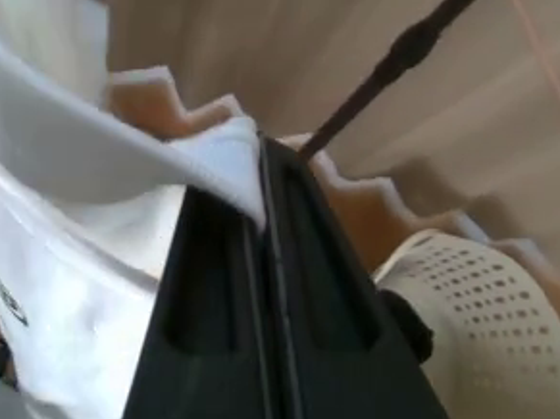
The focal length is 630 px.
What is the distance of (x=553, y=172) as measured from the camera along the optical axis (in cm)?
118.4

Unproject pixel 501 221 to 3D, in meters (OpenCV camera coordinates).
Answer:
(0.486, 0.026, 1.451)

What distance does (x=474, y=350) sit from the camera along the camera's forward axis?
55.99 inches

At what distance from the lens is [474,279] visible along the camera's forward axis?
1336mm

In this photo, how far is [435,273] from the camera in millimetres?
1353

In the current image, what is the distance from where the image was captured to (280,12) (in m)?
1.041

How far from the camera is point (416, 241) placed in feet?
3.891

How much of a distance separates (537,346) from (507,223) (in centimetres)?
28.7

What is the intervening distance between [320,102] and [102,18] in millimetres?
550

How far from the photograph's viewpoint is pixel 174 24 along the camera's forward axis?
116.8cm

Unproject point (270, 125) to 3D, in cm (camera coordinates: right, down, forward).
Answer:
(-2.5, -19.1, 142.0)

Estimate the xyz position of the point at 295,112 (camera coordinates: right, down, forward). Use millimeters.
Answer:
(30, -207, 1327)

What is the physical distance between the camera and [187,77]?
133.5 centimetres

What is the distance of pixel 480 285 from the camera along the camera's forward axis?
1.343m

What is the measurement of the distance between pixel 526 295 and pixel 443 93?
0.457 meters
